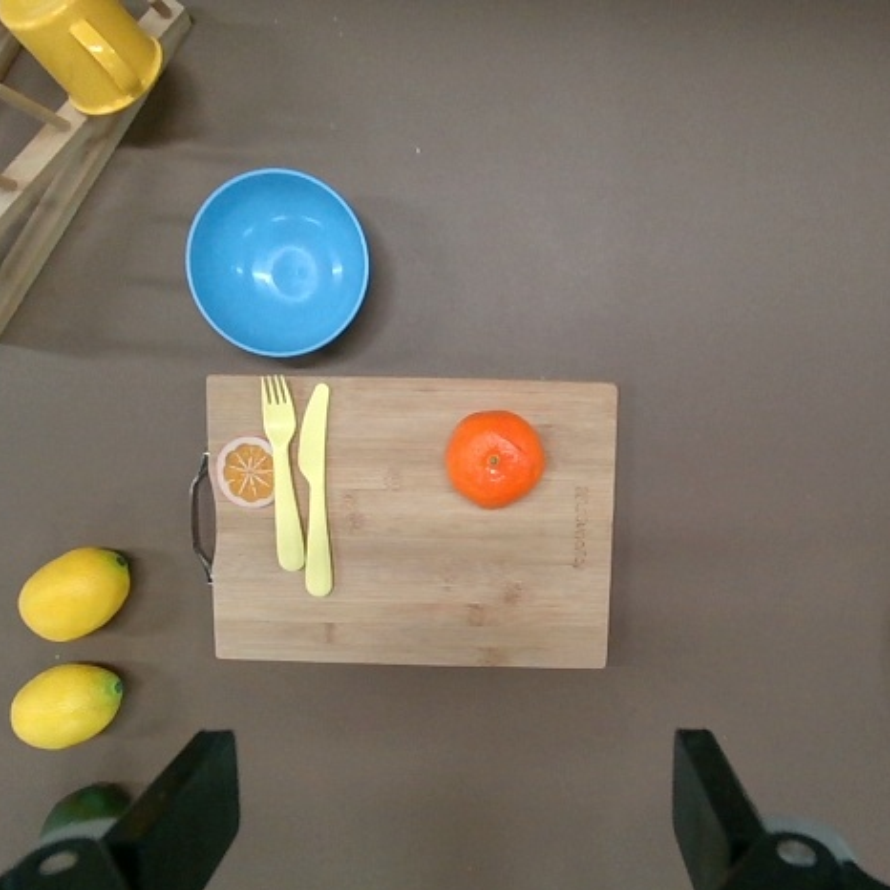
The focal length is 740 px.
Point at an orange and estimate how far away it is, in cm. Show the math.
Pixel: (495, 457)
Edges: (445, 459), (543, 459)
Size in the image = 543 - 445 = 98 px
Physical size ≈ 7.3 cm
Depth = focal length * physical size / size in the image = 740 * 7.3 / 98 = 55.1 cm
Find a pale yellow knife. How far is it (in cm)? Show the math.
Pixel: (317, 572)
Edges: (313, 388), (317, 596)
Size in the image = sqrt((317 - 313)^2 + (596 - 388)^2) = 208 px
Physical size ≈ 17.1 cm
Depth = focal length * physical size / size in the image = 740 * 17.1 / 208 = 60.8 cm
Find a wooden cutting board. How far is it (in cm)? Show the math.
Pixel: (449, 581)
Edges: (217, 516), (610, 526)
Size in the image = sqrt((610 - 217)^2 + (526 - 516)^2) = 393 px
Physical size ≈ 32.2 cm
Depth = focal length * physical size / size in the image = 740 * 32.2 / 393 = 60.6 cm
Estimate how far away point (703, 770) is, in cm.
13.0
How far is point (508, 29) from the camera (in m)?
0.574
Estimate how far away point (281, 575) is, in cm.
61.2
